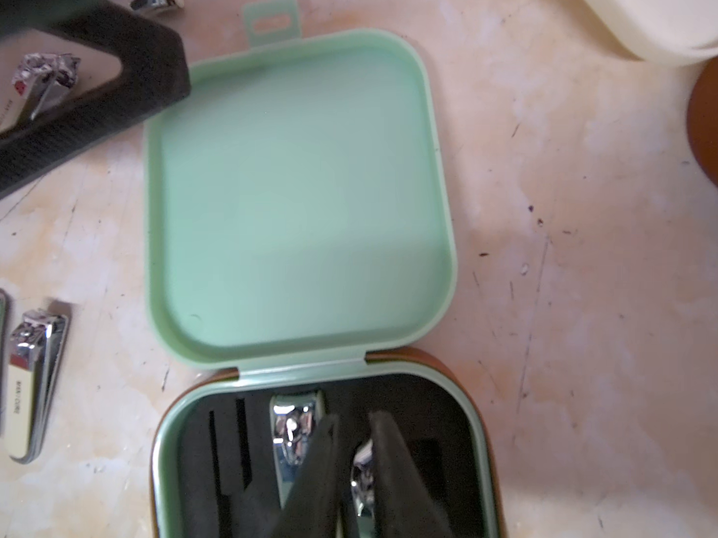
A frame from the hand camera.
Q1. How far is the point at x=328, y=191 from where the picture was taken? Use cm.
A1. Approximately 12.6 centimetres.

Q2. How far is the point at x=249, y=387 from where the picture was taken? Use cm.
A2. Approximately 11.3 centimetres.

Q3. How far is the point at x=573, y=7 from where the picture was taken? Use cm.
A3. Approximately 12.5 centimetres.

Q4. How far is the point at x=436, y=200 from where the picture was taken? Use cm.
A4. Approximately 12.5 centimetres.

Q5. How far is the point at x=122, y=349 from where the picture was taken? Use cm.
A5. Approximately 13.1 centimetres.

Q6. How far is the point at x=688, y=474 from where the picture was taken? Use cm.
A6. Approximately 11.8 centimetres.

